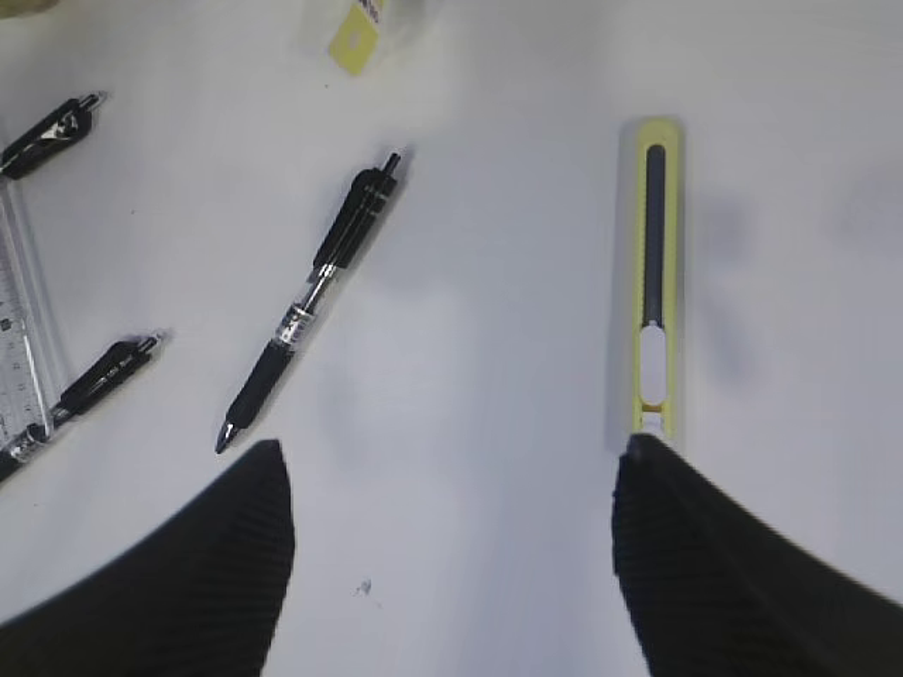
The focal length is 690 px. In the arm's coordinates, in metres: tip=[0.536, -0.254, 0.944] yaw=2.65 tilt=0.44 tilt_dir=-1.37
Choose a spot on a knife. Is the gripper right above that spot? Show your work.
Knife: pixel (651, 318)
Spot straight below the gripper: (551, 341)
Error right in the image ≈ 0.036 m
Error up in the image ≈ 0.011 m
Image right, in the arm's axes = (cos(yaw), sin(yaw)) = (cos(2.65), sin(2.65)) = (-0.882, 0.472)
Image up, in the arm's axes = (-sin(yaw), cos(yaw)) = (-0.472, -0.882)
Move = error right * image right + error up * image up = 0.036 * (-0.882, 0.472) + 0.011 * (-0.472, -0.882) = (-0.037, 0.007) m
New position = tip + move = (0.536, -0.254) + (-0.037, 0.007) = (0.499, -0.247) m
Length of the move = sqrt((-0.037)^2 + 0.007^2) = 0.038 m
Lined up (within 0.02 m)? 0.038 >= 0.02, so no
